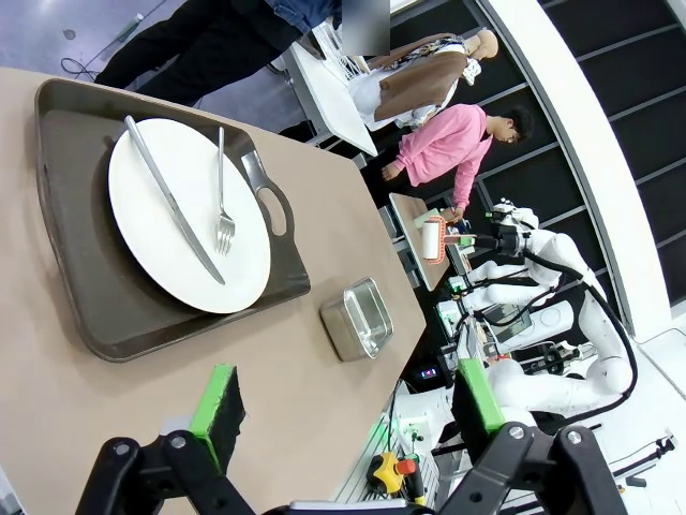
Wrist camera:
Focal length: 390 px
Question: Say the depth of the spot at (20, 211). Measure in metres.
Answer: 0.249 m.

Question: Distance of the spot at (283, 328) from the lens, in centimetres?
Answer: 54.1 cm.

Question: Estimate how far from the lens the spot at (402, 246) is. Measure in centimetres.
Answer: 208.6 cm.

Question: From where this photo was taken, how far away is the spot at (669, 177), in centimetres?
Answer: 295.4 cm.

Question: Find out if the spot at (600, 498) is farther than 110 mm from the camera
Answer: No.

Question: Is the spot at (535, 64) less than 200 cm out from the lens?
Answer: No.

